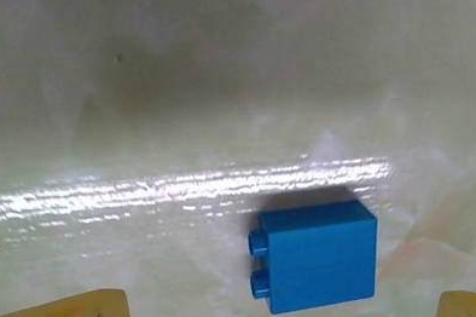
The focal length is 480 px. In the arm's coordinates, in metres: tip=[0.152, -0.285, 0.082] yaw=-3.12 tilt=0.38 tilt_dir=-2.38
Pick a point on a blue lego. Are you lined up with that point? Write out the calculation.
Blue lego: at (315, 252)
Where the gripper would land: (225, 175)
Error right in the image ≈ 0.028 m
Error up in the image ≈ -0.025 m
Image right, in the arm's axes = (cos(yaw), sin(yaw)) = (cos(-3.12), sin(-3.12)) = (-1.000, -0.022)
Image up, in the arm's axes = (-sin(yaw), cos(yaw)) = (0.022, -1.000)
Move = error right · image right + error up · image up = 0.028 · (-1.000, -0.022) + (-0.025) · (0.022, -1.000) = (-0.029, 0.024) m
Goal = tip + move = (0.152, -0.285) + (-0.029, 0.024) = (0.123, -0.261) m
Length of the move = √((-0.029)² + 0.024²) = 0.038 m
Lined up (within 0.02 m)? 0.038 ≥ 0.02, so no
